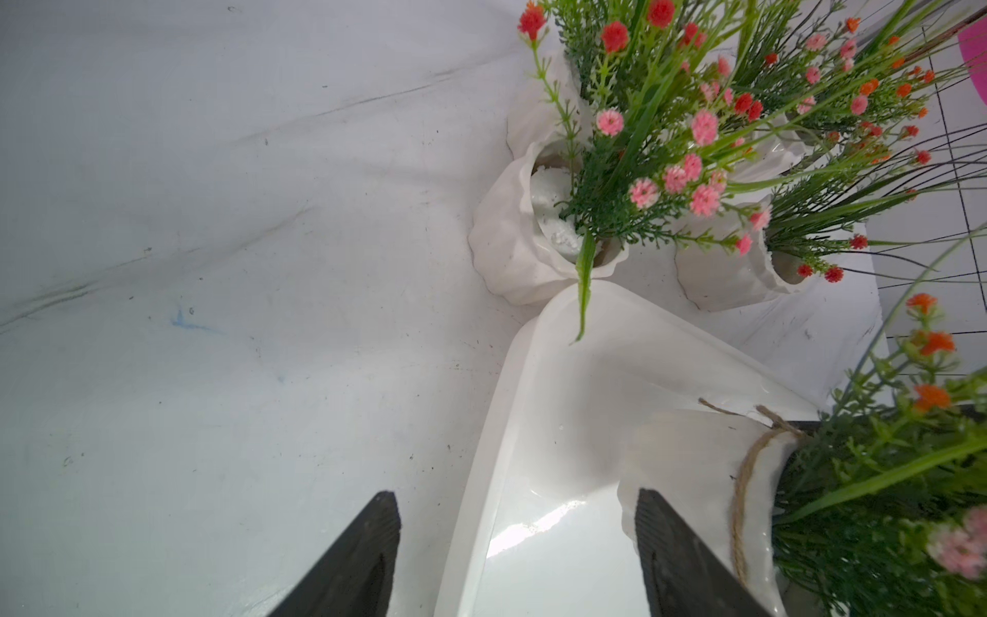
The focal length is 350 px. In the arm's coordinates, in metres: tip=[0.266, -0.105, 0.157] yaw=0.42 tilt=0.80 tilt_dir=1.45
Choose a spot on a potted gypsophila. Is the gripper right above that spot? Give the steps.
Potted gypsophila: pixel (872, 534)
Where the gripper would land: (405, 436)
Offset right in the image: about 0.124 m
Offset up in the image: about -0.018 m
Image right, in the arm's axes = (cos(yaw), sin(yaw)) = (cos(0.42), sin(0.42)) = (0.913, 0.408)
Image up, in the arm's axes = (-sin(yaw), cos(yaw)) = (-0.408, 0.913)
Move = offset right * image right + offset up * image up = 0.124 * (0.913, 0.408) + (-0.018) * (-0.408, 0.913) = (0.121, 0.034) m
Goal = tip + move = (0.266, -0.105) + (0.121, 0.034) = (0.387, -0.071) m
Length of the move = sqrt(0.121^2 + 0.034^2) = 0.126 m
Lined up (within 0.02 m)? 0.126 >= 0.02, so no
